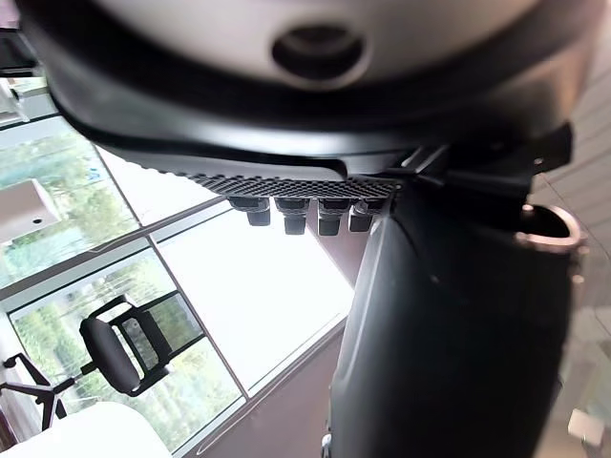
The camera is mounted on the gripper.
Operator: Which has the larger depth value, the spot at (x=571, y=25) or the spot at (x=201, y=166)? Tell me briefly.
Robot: Looks like the spot at (x=201, y=166).
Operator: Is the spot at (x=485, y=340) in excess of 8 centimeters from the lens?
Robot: No.
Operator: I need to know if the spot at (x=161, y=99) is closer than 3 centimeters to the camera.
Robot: No.
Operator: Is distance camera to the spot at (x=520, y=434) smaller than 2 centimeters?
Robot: No.
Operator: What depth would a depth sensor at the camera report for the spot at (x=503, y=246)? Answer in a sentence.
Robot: It's about 5.2 centimeters away.
